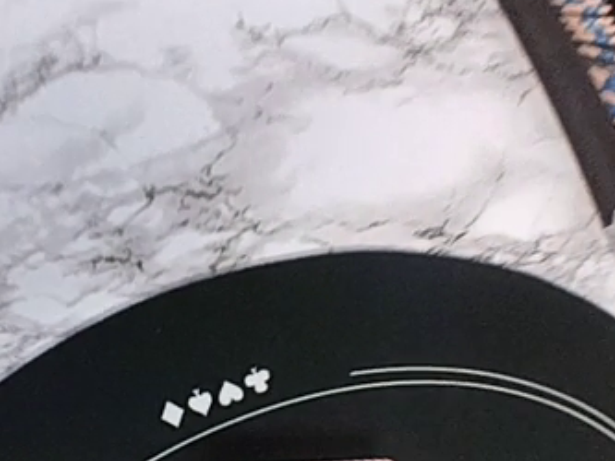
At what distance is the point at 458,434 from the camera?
0.754 ft

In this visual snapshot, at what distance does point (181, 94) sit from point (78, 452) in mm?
147

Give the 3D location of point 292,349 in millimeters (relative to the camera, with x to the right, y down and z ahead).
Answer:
(-5, 43, 224)

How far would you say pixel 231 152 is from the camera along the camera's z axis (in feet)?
0.812

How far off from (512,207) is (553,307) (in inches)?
1.89

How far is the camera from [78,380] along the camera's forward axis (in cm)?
20.1

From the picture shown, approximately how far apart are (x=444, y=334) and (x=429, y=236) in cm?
4.1

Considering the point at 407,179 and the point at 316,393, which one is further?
the point at 407,179

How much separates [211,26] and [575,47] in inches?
6.84

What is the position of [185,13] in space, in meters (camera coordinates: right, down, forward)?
(-0.052, -0.098, 0.266)

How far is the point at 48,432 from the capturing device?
0.630 feet

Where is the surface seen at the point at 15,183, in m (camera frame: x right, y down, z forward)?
(-0.111, -0.020, 0.220)

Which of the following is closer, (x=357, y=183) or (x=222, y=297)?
(x=222, y=297)

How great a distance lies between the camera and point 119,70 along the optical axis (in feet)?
0.812

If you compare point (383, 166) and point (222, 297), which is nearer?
point (222, 297)

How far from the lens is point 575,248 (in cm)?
27.7

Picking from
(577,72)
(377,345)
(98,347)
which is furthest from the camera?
(577,72)

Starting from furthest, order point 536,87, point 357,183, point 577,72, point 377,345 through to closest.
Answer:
1. point 536,87
2. point 577,72
3. point 357,183
4. point 377,345

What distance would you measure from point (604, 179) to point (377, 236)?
12.2cm

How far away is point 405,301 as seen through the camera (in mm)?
243

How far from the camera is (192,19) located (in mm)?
266

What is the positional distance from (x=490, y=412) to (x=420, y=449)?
0.114 feet

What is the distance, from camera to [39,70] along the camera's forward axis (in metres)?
0.239
